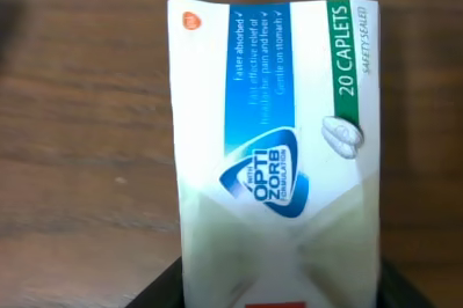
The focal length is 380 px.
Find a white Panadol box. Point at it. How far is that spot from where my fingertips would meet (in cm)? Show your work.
Where the fingertips would meet: pixel (281, 284), depth ≈ 9.5 cm
White Panadol box: pixel (274, 63), depth ≈ 7.9 cm
Ahead = object depth - fingertip depth = 7.9 - 9.5 = -1.6 cm
Right of the fingertips ≈ -0.1 cm
Down from the fingertips ≈ -5.2 cm
Straight-line distance = √(ahead² + right² + down²) = √((-1.6)² + (-0.1)² + (-5.2)²) = 5.4 cm
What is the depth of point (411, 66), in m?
0.116
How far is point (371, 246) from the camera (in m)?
0.075
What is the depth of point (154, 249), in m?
0.108
